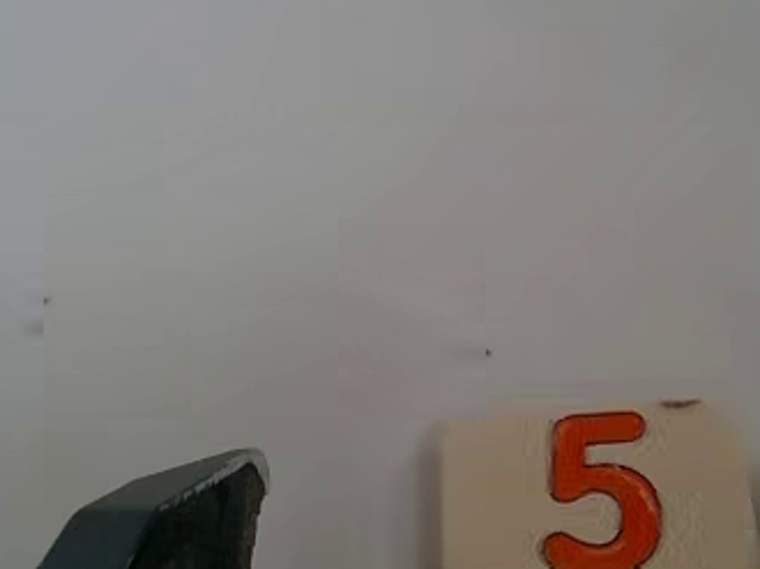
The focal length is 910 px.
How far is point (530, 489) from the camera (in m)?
0.104
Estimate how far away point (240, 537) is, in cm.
9.2
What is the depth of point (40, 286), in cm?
13.1
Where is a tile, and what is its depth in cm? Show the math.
Position in the image: (604, 524)
Endpoints: (438, 532), (752, 506)
Size in the image = √((752 − 438)² + (532 − 506)²) = 315 px
Physical size ≈ 3.6 cm
Depth = focal length × physical size ÷ size in the image = 910 × 3.6 ÷ 315 = 10.4 cm
